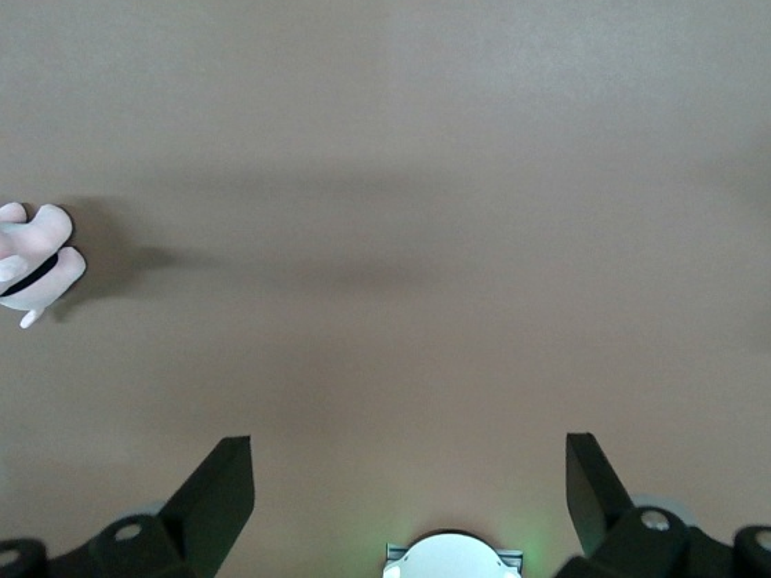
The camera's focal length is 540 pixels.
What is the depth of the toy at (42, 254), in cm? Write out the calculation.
True size ~ 12.3 cm
Endpoints: (42, 206), (42, 313)
Size in the image = 313 - 206 = 107 px
Depth = focal length * true size / size in the image = 540 * 12.3 / 107 = 62.1 cm
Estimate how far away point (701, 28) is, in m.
0.533
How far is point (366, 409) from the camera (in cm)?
66.2
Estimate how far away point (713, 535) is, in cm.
69.3
